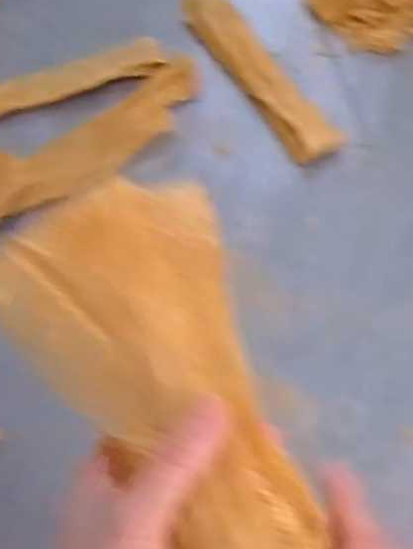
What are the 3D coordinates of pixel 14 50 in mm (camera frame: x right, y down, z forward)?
(-306, -359, 1218)

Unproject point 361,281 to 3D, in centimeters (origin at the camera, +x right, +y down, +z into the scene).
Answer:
(17.9, 0.7, 87.9)

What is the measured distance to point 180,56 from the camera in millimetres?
1077

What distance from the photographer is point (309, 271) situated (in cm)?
86.8

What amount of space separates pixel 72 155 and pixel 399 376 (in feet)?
1.626

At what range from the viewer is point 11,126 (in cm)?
96.7

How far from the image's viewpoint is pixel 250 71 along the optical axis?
3.390 feet

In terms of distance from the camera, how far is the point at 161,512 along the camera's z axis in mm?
286

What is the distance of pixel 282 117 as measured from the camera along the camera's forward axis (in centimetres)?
99.6

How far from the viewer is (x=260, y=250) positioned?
86.3cm

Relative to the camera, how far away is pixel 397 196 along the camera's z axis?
3.238 feet

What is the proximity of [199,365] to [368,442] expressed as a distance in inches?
22.05

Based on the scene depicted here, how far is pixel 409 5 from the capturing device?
3.649 feet

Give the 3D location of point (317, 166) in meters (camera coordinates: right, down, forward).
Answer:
(0.149, -0.145, 1.011)
